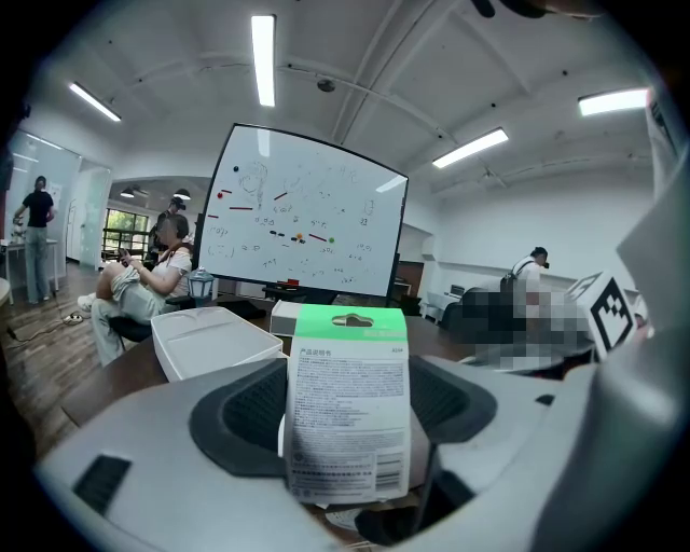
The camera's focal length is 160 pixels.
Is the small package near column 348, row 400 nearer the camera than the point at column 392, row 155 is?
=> yes
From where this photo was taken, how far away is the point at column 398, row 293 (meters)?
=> 4.571 m
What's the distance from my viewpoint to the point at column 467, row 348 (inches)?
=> 23.6 in
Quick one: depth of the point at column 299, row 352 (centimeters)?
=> 8.2 cm
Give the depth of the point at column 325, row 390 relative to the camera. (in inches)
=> 2.9 in
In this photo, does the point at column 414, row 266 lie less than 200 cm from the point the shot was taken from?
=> no
